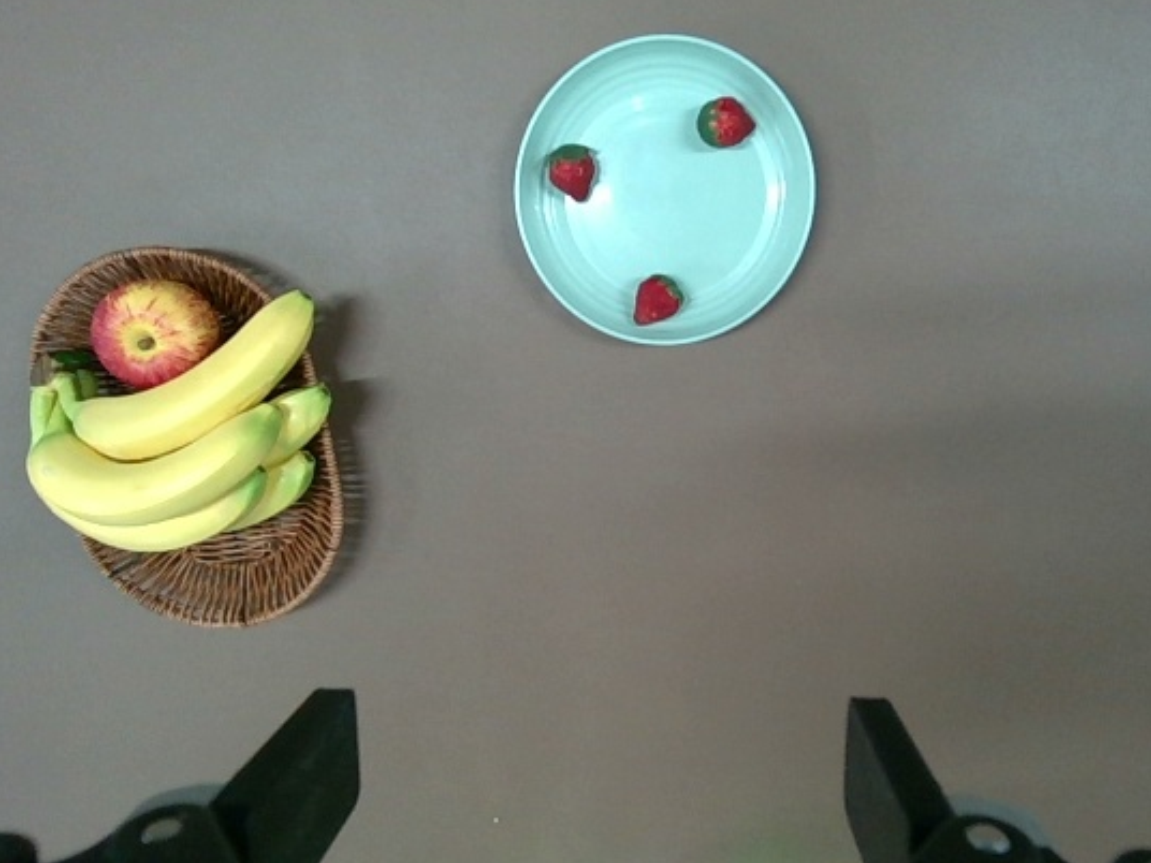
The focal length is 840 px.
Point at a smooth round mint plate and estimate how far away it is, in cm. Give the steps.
Location: (688, 211)
Edges: (616, 44), (713, 335)
Span in the image = sqrt((713 - 616)^2 + (335 - 44)^2) = 307 px
Physical span ≈ 19.8 cm
Distance from the camera = focal length * physical span / span in the image = 840 * 19.8 / 307 = 54.2 cm
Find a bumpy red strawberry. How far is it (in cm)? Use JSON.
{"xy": [570, 162], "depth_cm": 53.6}
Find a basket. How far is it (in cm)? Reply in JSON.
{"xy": [235, 580], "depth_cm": 62.8}
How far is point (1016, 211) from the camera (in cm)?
57.0
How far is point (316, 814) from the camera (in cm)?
13.3
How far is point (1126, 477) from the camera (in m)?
0.61
